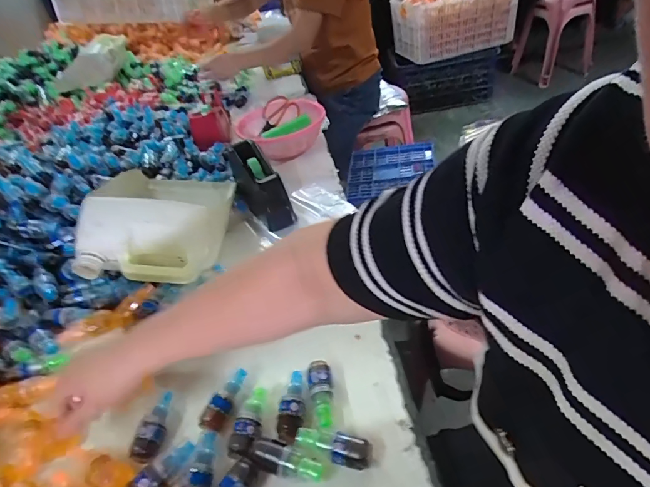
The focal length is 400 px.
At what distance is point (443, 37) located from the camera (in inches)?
87.89

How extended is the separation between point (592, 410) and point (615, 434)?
0.042ft

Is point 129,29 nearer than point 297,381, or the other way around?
point 297,381

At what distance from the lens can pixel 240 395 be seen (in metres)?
0.473

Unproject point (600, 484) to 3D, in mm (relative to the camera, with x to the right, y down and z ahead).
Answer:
(137, 120, 198)

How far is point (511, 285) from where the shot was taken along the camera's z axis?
0.215m

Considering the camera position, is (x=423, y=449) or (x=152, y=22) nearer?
(x=423, y=449)

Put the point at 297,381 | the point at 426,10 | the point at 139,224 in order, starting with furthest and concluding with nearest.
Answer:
the point at 426,10 > the point at 139,224 > the point at 297,381

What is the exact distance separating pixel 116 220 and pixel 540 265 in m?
0.559

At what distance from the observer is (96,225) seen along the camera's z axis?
571 millimetres

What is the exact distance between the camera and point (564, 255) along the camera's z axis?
0.630ft

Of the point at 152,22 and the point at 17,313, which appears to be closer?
the point at 17,313

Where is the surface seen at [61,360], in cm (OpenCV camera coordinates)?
(-37.6, 16.7, 56.9)

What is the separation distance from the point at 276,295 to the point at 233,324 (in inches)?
2.35

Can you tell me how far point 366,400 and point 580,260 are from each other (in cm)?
33.7

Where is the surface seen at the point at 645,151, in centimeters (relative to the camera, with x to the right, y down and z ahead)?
(13.8, -4.0, 17.1)

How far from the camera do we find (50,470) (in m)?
0.456

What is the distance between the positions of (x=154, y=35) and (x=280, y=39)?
983 millimetres

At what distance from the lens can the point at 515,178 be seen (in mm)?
204

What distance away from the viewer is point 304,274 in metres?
0.369

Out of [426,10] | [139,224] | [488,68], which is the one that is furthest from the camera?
[488,68]

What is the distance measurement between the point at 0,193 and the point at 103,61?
85.7 cm

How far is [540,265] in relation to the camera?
200 mm
